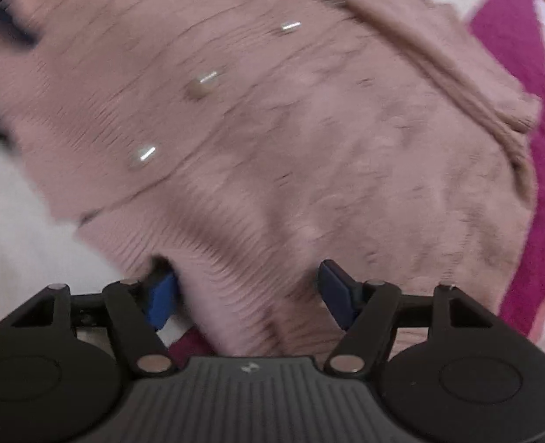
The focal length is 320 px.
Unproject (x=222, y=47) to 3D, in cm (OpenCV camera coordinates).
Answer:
(-3.3, -11.7, 19.6)

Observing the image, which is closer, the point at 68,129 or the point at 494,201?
the point at 68,129

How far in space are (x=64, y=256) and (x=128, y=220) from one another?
1.60 inches

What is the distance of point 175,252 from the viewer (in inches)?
6.37

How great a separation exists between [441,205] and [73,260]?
0.23m

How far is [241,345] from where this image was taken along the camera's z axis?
0.495ft

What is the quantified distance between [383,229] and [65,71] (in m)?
0.23

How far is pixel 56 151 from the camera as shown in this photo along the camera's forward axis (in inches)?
6.34

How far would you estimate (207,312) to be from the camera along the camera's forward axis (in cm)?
15.1

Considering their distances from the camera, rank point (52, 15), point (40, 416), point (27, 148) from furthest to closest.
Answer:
1. point (52, 15)
2. point (27, 148)
3. point (40, 416)

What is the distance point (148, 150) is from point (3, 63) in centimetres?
14.8

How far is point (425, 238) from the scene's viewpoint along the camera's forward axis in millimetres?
195

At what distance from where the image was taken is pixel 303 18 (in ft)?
0.74

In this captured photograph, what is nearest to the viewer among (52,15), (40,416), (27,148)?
(40,416)

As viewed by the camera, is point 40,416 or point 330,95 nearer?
point 40,416

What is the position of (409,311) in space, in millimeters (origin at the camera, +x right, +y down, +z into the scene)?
(40, 27, 87)

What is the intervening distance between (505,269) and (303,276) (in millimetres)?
161

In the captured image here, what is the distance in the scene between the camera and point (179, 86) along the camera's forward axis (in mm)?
185

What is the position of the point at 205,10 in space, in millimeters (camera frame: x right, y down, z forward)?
(-48, -157, 203)

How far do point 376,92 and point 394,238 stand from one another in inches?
4.39

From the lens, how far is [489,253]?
0.651 feet

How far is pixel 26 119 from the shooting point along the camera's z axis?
0.519ft

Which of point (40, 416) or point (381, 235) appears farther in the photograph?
point (381, 235)
